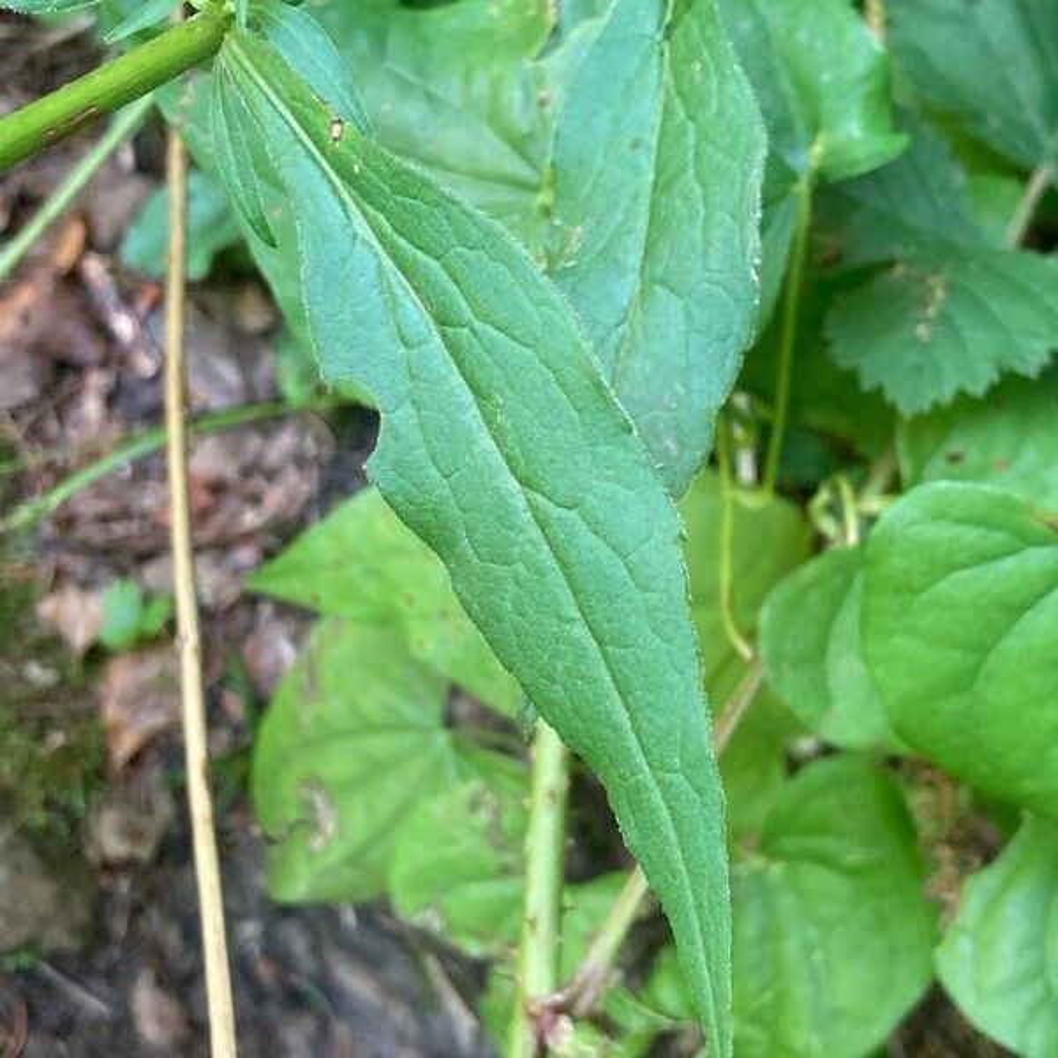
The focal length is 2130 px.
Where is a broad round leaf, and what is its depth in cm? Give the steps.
Position in the image: (824, 653)
Edges: (804, 565), (847, 746)
Apparent span = √((847 - 804)² + (746 - 565)²) = 186 px
Real span ≈ 2.6 cm
Depth = focal length × real span / apparent span = 2130 × 2.6 / 186 = 29.8 cm
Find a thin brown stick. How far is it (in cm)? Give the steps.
Position in the image: (187, 630)
Edges: (173, 136), (216, 1053)
Apparent span = √((216 - 173)² + (1053 - 136)²) = 918 px
Real span ≈ 12.9 cm
Depth = focal length × real span / apparent span = 2130 × 12.9 / 918 = 29.9 cm
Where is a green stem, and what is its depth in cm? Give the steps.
Position in the image: (787, 332)
Edges: (769, 491), (808, 173)
Apparent span = √((808 - 769)² + (491 - 173)²) = 320 px
Real span ≈ 4.4 cm
Depth = focal length × real span / apparent span = 2130 × 4.4 / 320 = 29.3 cm
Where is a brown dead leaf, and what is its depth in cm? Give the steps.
Position in the image: (138, 700)
Edges: (115, 769), (159, 649)
Apparent span = √((159 - 115)² + (769 - 649)²) = 128 px
Real span ≈ 2.2 cm
Depth = focal length × real span / apparent span = 2130 × 2.2 / 128 = 36.6 cm
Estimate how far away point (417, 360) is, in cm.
21.7
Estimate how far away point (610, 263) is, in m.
0.25
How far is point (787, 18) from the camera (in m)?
0.29
